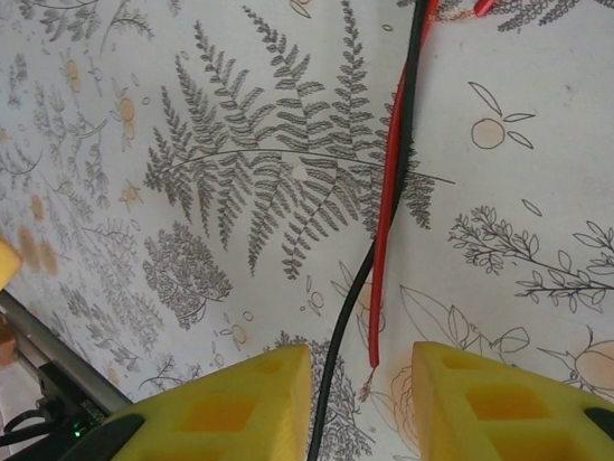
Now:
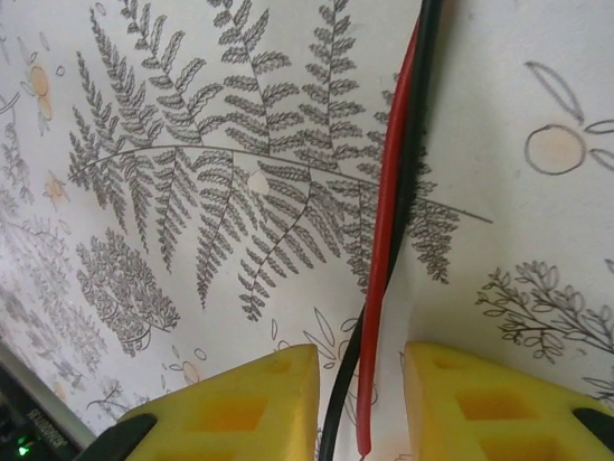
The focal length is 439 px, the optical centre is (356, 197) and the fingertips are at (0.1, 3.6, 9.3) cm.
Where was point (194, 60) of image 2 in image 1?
[254, 89]
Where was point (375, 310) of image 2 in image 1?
[381, 258]
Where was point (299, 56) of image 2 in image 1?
[330, 83]
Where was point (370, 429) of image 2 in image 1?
[378, 348]
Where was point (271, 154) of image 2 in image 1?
[309, 151]
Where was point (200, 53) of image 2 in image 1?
[260, 83]
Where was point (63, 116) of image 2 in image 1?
[144, 135]
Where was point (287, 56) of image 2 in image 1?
[322, 84]
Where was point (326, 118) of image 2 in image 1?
[347, 123]
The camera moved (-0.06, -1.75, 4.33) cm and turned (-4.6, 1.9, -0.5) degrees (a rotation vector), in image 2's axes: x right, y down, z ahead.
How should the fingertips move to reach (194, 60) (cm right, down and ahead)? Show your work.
In image 1: (254, 89)
Lens distortion: small
Corrected for the turn = (254, 89) rotated by (4.6, -1.9, 0.5) degrees = (237, 49)
Parallax in x = 237 - 194 = 43 px
Pixels from centre = 237 - 356 = -119 px
Depth = (focal length · move right - pixels from centre · move ahead) / parallax = (439 · (-0.06) - (-119) · 4.33) / 43 = (-26.34 - (-515.27)) / 43 = 488.93 / 43 = 11.4 cm
Right of the camera = (x - centre x) · depth / focal length = (194 - 356) · 11.4 / 439 = -4.2 cm
Down from the camera = (y - centre y) · depth / focal length = (60 - 197) · 11.4 / 439 = -3.6 cm
Offset = (right, down, depth) - fingertips = (-4.2, -3.6, 11.4) - (0.1, 3.6, 9.3) = (-4.3, -7.2, 2.1) cm
Is that point where the fingertips would close? no
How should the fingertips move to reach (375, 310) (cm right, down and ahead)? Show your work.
In image 1: (381, 258)
Lens distortion: small
Corrected for the turn = (381, 258) rotated by (4.6, -1.9, 0.5) degrees = (366, 222)
Parallax in y = 222 - 310 = -88 px
Pixels from centre = 222 - 197 = 25 px
Depth = (focal length · move down - pixels from centre · move ahead) / parallax = (439 · (-1.75) - 25 · 4.33) / (-88) = (-768.25 - 108.25) / (-88) = -876.5 / (-88) = 10.0 cm
Right of the camera = (x - centre x) · depth / focal length = (375 - 356) · 10.0 / 439 = 0.4 cm
Down from the camera = (y - centre y) · depth / focal length = (310 - 197) · 10.0 / 439 = 2.6 cm
Offset = (right, down, depth) - fingertips = (0.4, 2.6, 10.0) - (0.1, 3.6, 9.3) = (0.3, -1.0, 0.7) cm
Is that point where the fingertips would close? maybe
